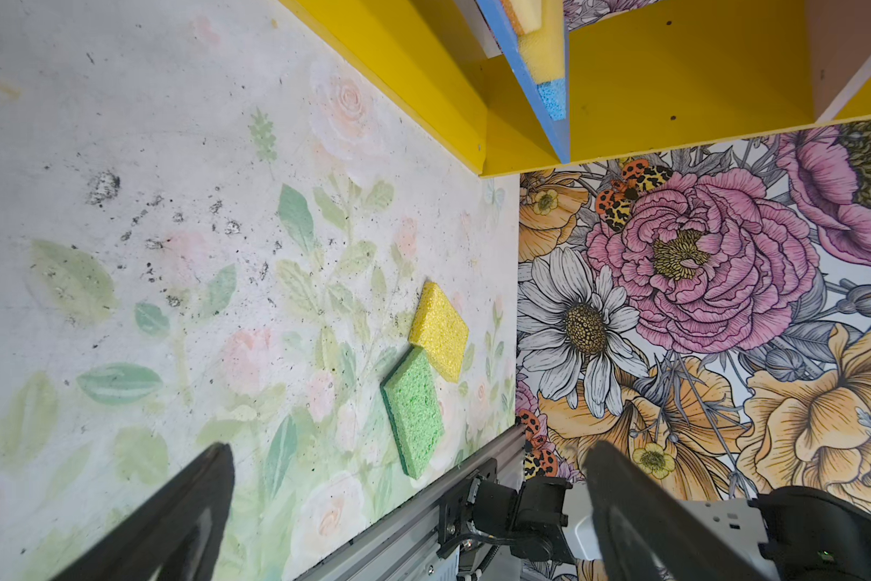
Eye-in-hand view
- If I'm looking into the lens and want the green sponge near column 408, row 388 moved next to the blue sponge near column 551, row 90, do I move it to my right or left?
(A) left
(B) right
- (A) left
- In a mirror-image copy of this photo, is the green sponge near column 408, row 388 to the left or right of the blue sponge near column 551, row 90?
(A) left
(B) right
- (B) right
